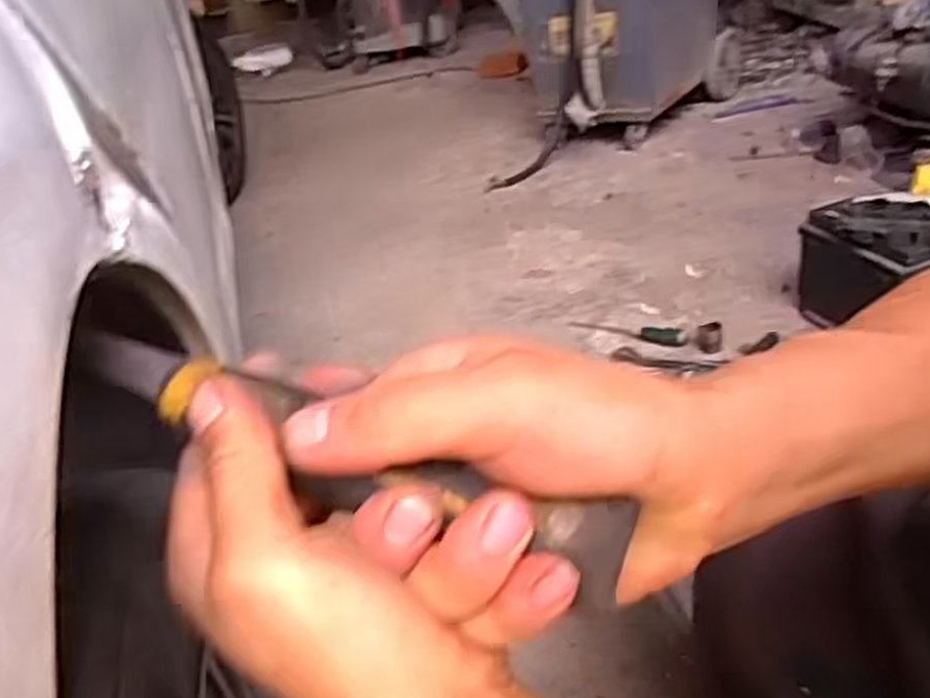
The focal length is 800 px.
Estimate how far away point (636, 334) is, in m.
1.591
